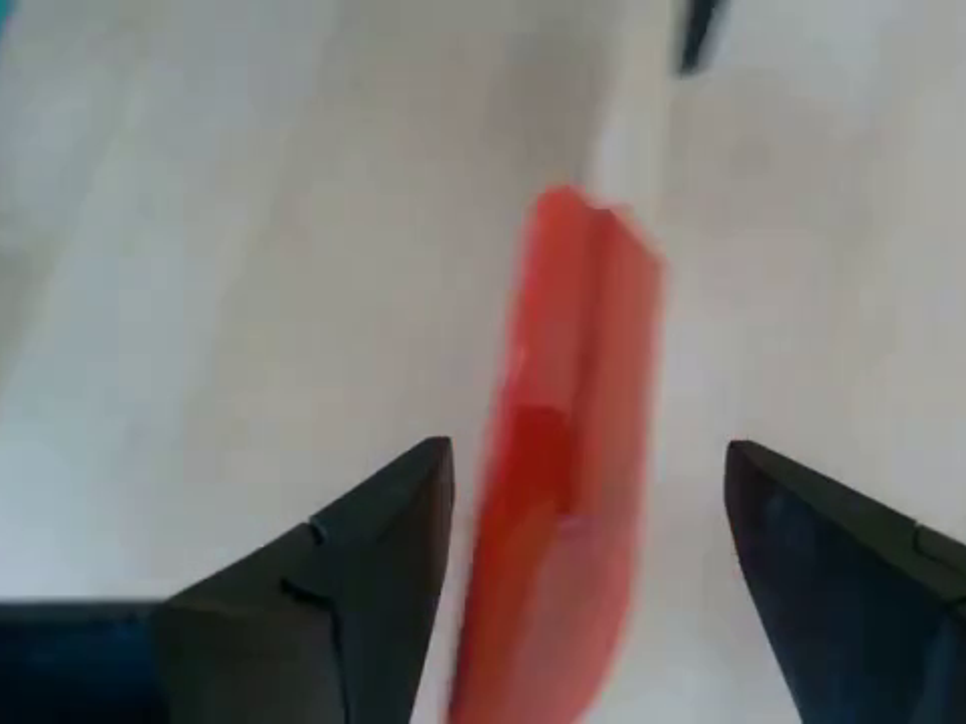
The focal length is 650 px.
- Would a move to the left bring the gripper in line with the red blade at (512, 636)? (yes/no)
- Yes
